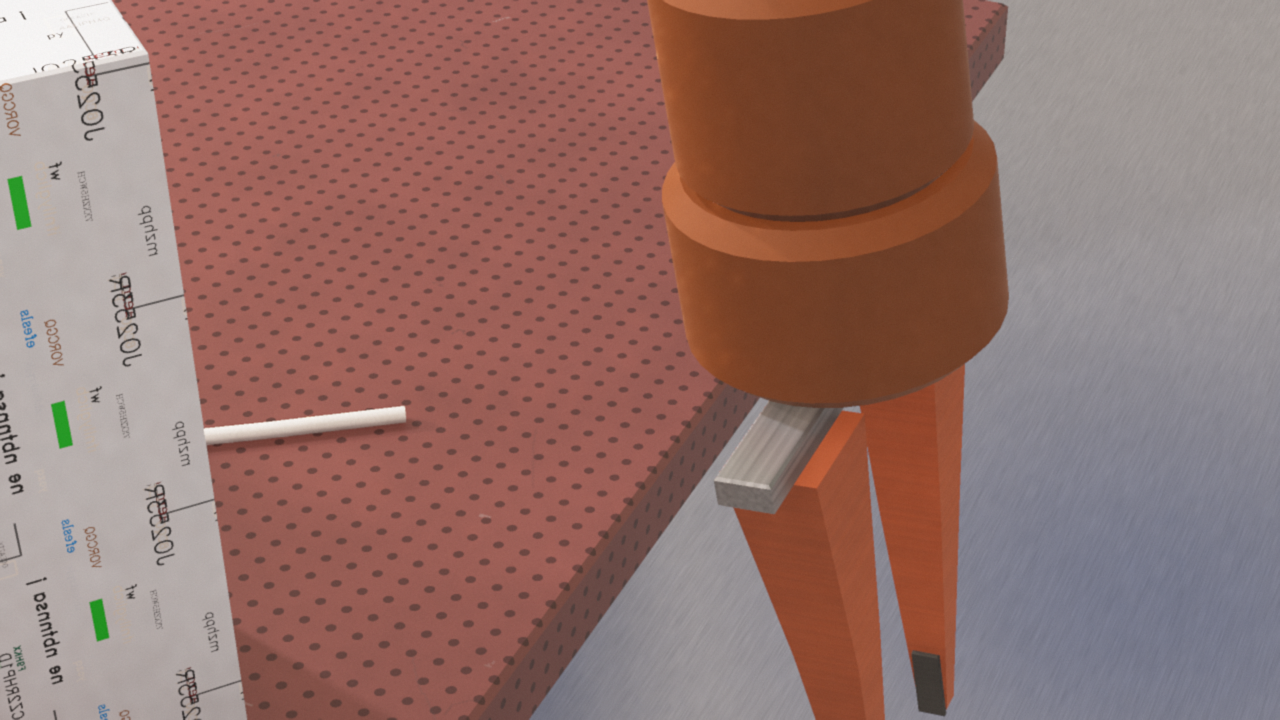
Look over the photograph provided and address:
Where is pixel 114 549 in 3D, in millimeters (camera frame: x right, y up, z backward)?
(-124, -45, -543)

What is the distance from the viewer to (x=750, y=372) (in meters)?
0.386

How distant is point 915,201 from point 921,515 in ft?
0.315

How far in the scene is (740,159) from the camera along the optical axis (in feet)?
1.198

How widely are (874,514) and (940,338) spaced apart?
5.030 feet

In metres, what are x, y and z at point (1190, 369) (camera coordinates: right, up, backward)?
(0.495, -0.009, -2.068)

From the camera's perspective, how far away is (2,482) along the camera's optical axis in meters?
0.519

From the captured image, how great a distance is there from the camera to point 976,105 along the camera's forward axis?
2483 millimetres

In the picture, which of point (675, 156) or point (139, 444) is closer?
point (675, 156)

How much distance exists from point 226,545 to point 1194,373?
1.527m

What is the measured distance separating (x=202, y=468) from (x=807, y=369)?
210 mm

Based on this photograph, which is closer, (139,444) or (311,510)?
(139,444)

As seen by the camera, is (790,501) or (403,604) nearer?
(790,501)

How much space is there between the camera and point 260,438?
0.707 metres

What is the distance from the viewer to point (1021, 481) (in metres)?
1.935

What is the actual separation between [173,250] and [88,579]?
0.088 m

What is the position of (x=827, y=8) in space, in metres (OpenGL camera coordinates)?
(0.028, 0.053, -0.347)

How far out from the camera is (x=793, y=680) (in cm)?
173.6

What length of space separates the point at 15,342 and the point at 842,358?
211mm

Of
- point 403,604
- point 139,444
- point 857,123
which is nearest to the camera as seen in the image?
point 857,123

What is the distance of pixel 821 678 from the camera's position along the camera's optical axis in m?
0.422

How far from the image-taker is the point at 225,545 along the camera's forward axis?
0.666m

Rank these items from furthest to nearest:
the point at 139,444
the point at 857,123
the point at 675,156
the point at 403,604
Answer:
1. the point at 403,604
2. the point at 139,444
3. the point at 675,156
4. the point at 857,123
